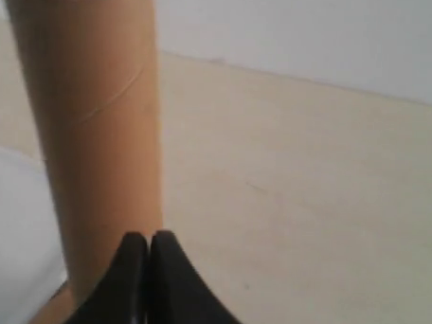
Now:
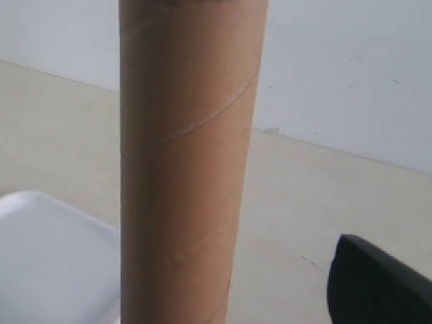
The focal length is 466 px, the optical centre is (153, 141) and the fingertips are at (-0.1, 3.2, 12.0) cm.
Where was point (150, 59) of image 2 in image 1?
[40, 54]
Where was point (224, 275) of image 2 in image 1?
[149, 229]
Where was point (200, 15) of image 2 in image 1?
[79, 14]
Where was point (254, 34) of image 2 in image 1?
[143, 22]
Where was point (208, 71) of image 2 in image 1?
[99, 64]
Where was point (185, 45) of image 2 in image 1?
[70, 40]
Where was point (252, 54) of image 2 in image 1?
[142, 41]
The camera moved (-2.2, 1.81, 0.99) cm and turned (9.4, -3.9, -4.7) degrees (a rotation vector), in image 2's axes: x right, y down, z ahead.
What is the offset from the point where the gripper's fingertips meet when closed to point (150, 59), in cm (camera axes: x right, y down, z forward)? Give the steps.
Same point in image 1: (40, 54)
Lens distortion: small
With the camera's turn undone = (40, 54) rotated by (-9.4, 3.9, 4.7) degrees = (79, 125)
Shift in x = 79 - 150 = -71 px
Pixels from centre = 79 - 153 = -74 px
Depth = (focal length · move right - pixels from centre · move ahead) / shift = (466 · (-2.2) - (-74) · 0.99) / (-71) = (-1025.2 - (-73.26)) / (-71) = -951.94 / (-71) = 13.4 cm
Right of the camera = (x - centre x) · depth / focal length = (150 - 153) · 13.4 / 466 = -0.1 cm
Down from the camera = (y - centre y) · depth / focal length = (59 - 141) · 13.4 / 466 = -2.4 cm
Offset = (right, down, depth) - fingertips = (-0.1, -2.4, 13.4) - (-0.1, 3.2, 12.0) = (0.0, -5.6, 1.4) cm
Between the fingers? no
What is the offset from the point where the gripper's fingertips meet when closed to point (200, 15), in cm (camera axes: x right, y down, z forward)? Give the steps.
Same point in image 1: (79, 14)
Lens distortion: small
With the camera's turn undone = (79, 14) rotated by (-9.4, 3.9, 4.7) degrees = (120, 90)
Shift in x = 120 - 200 = -80 px
Pixels from centre = 120 - 153 = -33 px
Depth = (focal length · move right - pixels from centre · move ahead) / shift = (466 · (-2.2) - (-33) · 0.99) / (-80) = (-1025.2 - (-32.67)) / (-80) = -992.53 / (-80) = 12.4 cm
Right of the camera = (x - centre x) · depth / focal length = (200 - 153) · 12.4 / 466 = 1.3 cm
Down from the camera = (y - centre y) · depth / focal length = (15 - 141) · 12.4 / 466 = -3.4 cm
Offset = (right, down, depth) - fingertips = (1.3, -3.4, 12.4) - (-0.1, 3.2, 12.0) = (1.4, -6.6, 0.4) cm
Between the fingers? no
